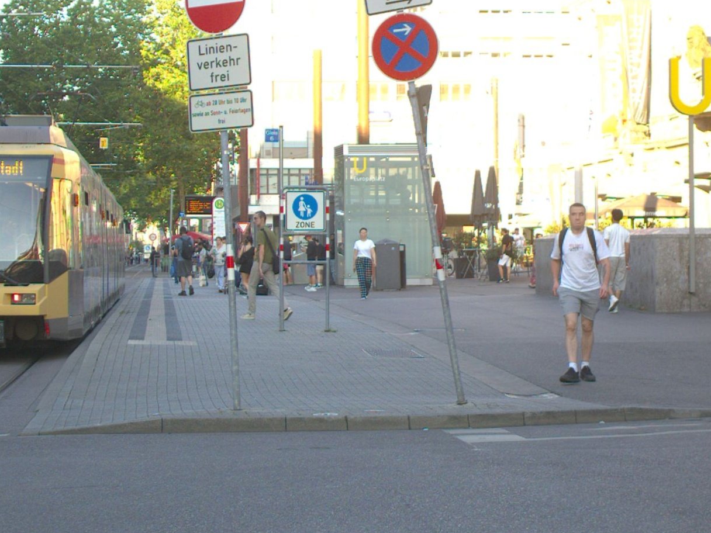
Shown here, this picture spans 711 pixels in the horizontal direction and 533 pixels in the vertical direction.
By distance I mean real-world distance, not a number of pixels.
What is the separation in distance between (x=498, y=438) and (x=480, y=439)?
0.16 meters

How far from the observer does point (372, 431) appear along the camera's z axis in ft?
53.2

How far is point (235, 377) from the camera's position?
2113 cm

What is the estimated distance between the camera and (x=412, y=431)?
16.3 meters

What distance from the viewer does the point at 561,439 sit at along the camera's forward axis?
15.5 metres

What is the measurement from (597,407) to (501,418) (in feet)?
4.77

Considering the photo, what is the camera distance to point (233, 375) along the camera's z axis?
21396mm

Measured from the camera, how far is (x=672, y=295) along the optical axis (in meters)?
35.7

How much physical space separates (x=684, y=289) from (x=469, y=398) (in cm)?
1717

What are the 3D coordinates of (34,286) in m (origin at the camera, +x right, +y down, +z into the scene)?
(-4.27, 0.27, 26.57)

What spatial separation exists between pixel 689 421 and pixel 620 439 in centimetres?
192

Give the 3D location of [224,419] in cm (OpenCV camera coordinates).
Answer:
(-106, 123, 1619)

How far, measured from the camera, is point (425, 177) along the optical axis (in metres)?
63.4

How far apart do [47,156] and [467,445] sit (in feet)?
44.2

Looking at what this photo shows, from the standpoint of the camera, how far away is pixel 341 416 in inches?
654

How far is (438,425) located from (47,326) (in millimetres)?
12083

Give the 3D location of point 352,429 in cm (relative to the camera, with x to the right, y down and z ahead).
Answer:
(-3, 132, 1627)

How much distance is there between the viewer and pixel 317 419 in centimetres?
1628
